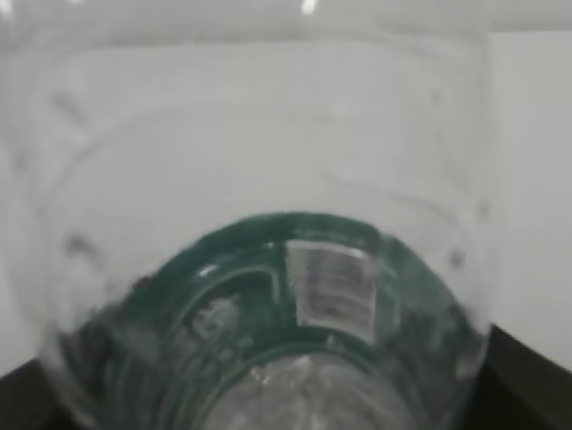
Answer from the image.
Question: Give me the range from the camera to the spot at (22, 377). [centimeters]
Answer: The camera is separated from the spot at (22, 377) by 7.4 centimeters.

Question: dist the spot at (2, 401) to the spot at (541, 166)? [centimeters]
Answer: The actual distance between the spot at (2, 401) and the spot at (541, 166) is close to 22.9 centimeters.

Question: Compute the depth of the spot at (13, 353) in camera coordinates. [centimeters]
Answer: Looking through the camera, the spot at (13, 353) is about 16.9 centimeters away.

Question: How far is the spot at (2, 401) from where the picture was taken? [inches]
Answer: The camera is separated from the spot at (2, 401) by 2.7 inches.

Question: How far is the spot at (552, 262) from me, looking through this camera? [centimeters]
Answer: The spot at (552, 262) has a depth from the camera of 18.0 centimeters.

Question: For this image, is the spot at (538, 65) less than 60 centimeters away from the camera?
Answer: Yes.

